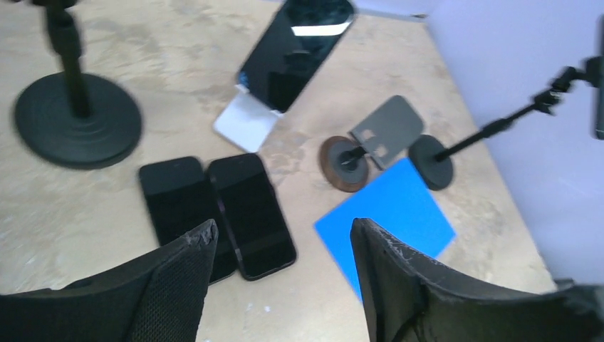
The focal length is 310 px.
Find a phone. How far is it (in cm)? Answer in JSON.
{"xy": [295, 50], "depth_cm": 35.1}
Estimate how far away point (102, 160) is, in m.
0.311
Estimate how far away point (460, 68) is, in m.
0.789
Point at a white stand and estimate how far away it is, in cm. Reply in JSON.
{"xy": [243, 122], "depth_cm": 41.5}
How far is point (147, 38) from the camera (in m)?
0.399
